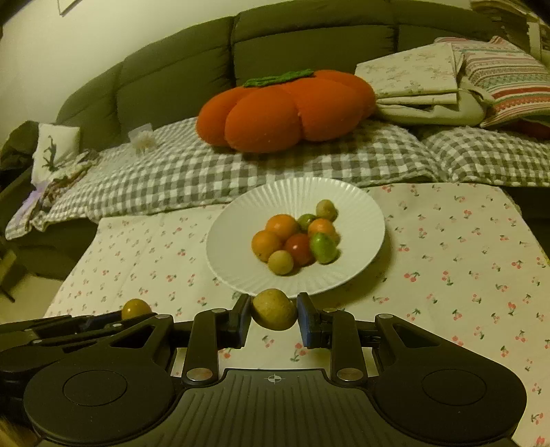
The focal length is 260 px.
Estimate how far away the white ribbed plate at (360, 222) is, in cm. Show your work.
Actual size ≈ 20.6 cm
Edges: (206, 248), (384, 226)
Size in the image = √((384 - 206)² + (248 - 226)²) = 179 px
Distance = focal length × actual size / size in the image = 260 × 20.6 / 179 = 29.9 cm
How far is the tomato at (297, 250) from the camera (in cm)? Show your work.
Actual size ≈ 3.6 cm
Edges: (294, 234), (301, 265)
Size in the image = √((301 - 294)² + (265 - 234)²) = 32 px
Distance = focal length × actual size / size in the image = 260 × 3.6 / 32 = 29.2 cm
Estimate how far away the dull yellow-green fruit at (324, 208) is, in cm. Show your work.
Actual size ≈ 2.9 cm
Edges: (316, 206), (337, 213)
Size in the image = √((337 - 316)² + (213 - 206)²) = 22 px
Distance = focal length × actual size / size in the image = 260 × 2.9 / 22 = 34.3 cm
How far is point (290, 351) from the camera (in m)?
0.222
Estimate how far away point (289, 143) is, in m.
0.389
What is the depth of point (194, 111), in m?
0.838
